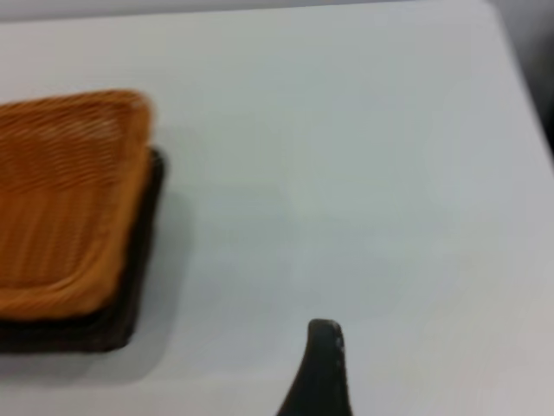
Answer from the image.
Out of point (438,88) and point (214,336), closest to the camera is point (214,336).
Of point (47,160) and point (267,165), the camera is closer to point (47,160).
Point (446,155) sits 57.2 cm from the camera.
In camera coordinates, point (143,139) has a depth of 40.7 cm.
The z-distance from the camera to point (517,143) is 57.6 cm.
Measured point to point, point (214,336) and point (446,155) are 31.1 cm apart.
